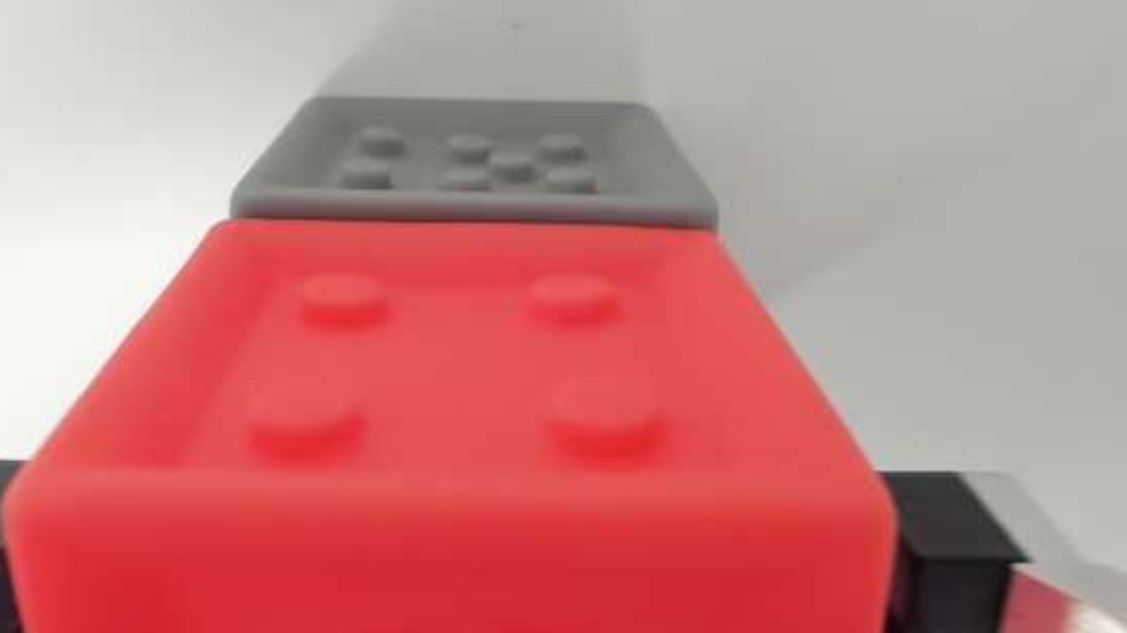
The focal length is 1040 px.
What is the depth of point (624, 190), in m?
0.123
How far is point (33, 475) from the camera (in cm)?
6.7
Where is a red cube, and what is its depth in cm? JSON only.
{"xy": [389, 463], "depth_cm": 7.0}
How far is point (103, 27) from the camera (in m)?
0.160
